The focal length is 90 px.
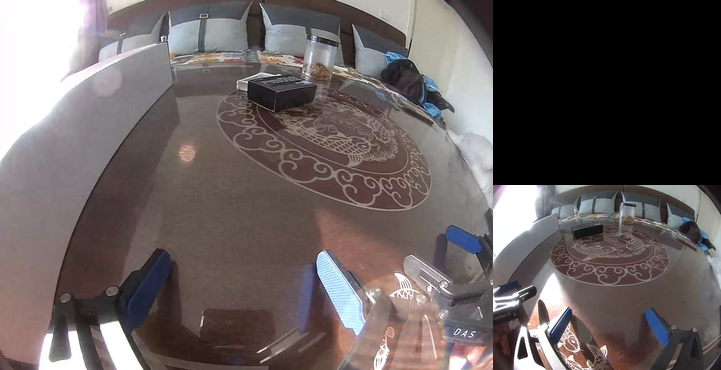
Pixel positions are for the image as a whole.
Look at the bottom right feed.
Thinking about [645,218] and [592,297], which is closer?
[592,297]

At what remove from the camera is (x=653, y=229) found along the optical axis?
0.351 meters

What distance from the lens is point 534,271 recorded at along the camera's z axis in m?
0.165

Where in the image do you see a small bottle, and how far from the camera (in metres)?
(575, 211), 0.790 metres

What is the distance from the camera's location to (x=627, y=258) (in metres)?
0.184

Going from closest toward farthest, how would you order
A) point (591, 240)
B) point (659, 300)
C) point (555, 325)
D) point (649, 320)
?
point (555, 325)
point (649, 320)
point (659, 300)
point (591, 240)

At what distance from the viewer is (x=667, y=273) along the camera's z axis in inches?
6.32

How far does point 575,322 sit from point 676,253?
0.334 m

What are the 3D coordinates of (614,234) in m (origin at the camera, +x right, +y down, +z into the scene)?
(0.021, -0.167, 0.269)

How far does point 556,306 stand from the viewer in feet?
0.380

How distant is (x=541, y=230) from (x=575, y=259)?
0.283 m

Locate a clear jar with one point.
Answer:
(627, 212)

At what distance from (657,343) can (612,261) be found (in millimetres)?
169

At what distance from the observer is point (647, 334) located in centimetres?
9.3

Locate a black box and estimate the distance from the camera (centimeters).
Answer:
[587, 228], 23.8 centimeters

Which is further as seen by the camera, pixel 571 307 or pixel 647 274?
pixel 647 274

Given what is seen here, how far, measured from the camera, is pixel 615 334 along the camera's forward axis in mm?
96

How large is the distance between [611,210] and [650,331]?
1321 millimetres

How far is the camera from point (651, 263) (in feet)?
0.586

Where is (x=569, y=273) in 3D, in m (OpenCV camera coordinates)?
(-0.075, -0.018, 0.157)
